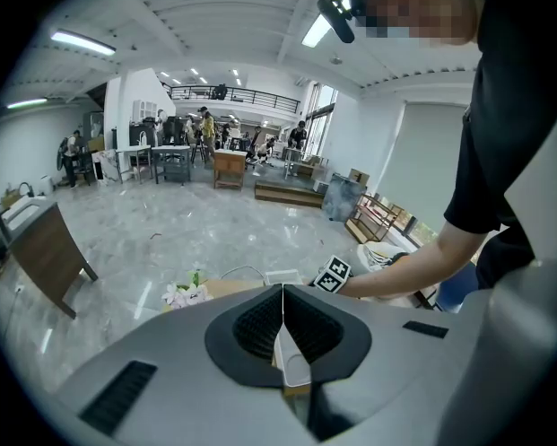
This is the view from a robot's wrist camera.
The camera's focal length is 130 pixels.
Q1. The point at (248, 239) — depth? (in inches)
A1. It's about 63.5 in away.

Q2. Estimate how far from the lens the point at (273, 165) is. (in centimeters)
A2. I'd say 460.9 cm.

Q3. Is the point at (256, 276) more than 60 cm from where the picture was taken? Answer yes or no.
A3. Yes.

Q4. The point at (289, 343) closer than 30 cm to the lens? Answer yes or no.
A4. No.

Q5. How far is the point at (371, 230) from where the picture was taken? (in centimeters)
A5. Around 216.5 cm.

